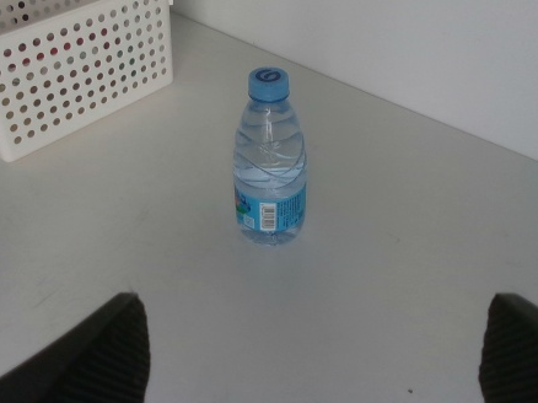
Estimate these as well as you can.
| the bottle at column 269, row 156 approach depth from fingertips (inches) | 13.0 |
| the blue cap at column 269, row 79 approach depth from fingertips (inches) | 13.1 |
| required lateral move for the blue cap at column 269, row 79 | left |
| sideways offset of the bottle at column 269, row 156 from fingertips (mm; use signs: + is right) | -24 |
